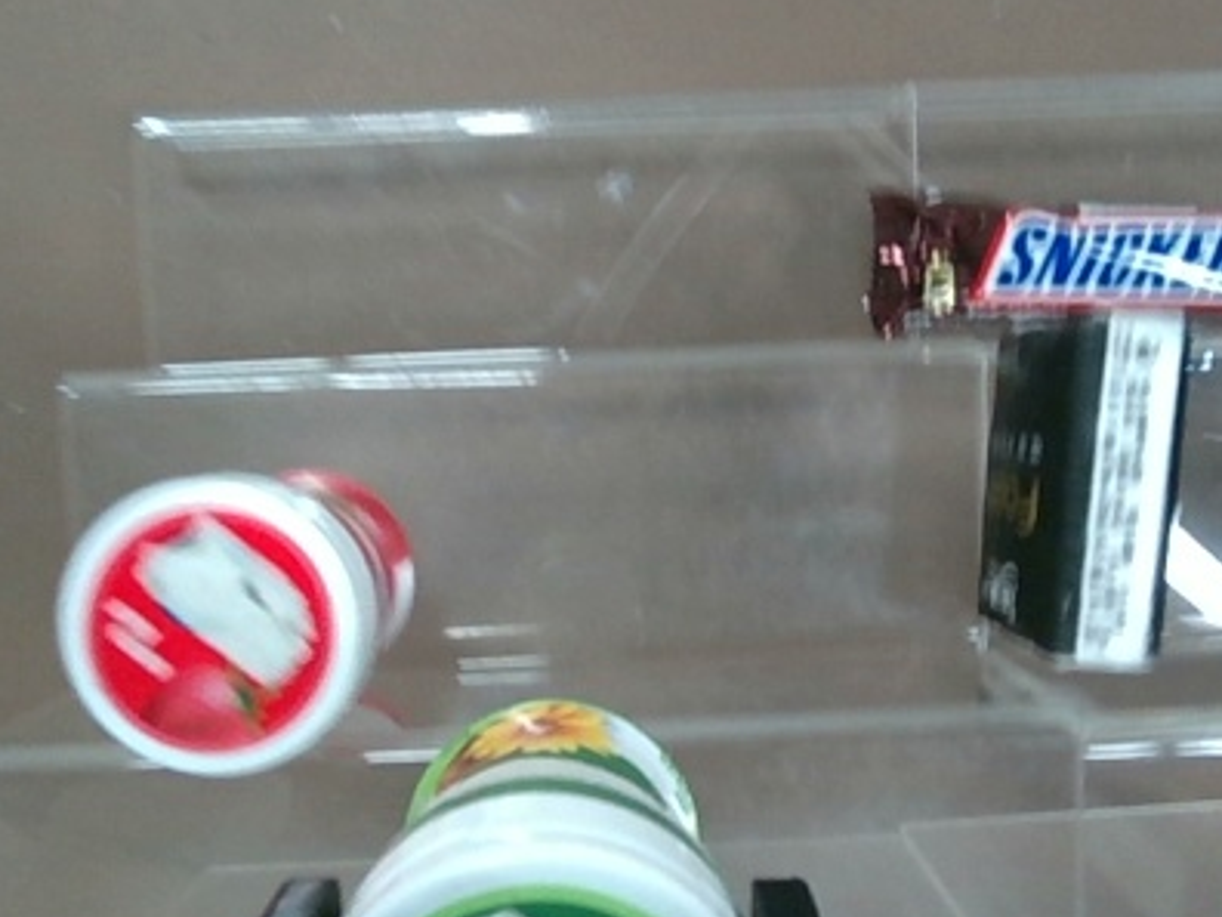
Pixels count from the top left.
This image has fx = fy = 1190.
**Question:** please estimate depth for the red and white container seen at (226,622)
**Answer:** ~21.4 cm.

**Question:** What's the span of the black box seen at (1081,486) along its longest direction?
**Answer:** ~7.3 cm.

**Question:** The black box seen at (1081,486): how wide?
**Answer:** ~4.3 cm.

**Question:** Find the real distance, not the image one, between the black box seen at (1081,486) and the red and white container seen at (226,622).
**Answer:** ~17.4 cm.

